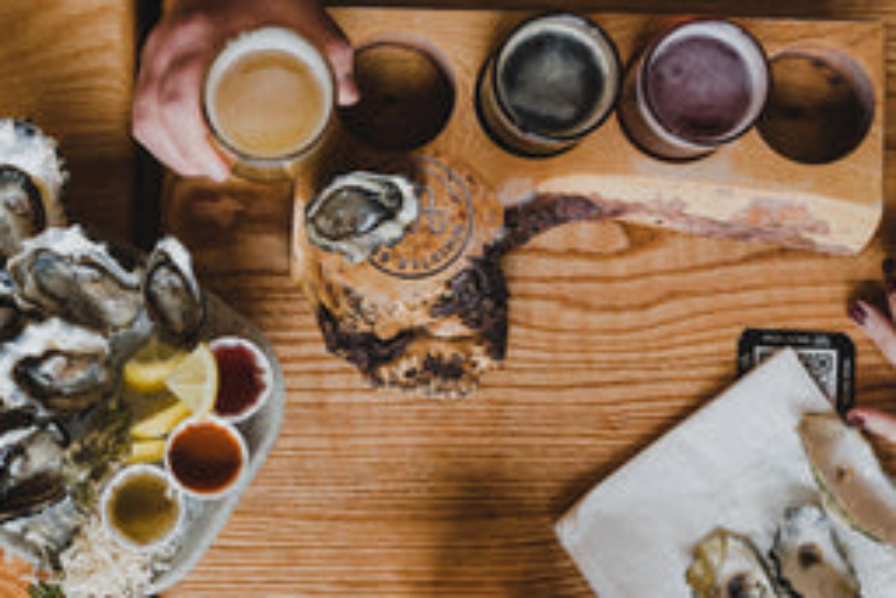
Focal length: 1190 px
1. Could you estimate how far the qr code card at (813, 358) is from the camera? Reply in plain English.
59.5 centimeters or so.
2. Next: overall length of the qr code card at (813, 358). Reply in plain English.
5.9 centimeters, roughly.
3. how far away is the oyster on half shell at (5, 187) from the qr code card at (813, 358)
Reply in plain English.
Estimated: 39.9 centimeters.
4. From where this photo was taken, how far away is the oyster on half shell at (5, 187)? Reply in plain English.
About 50.0 centimeters from the camera.
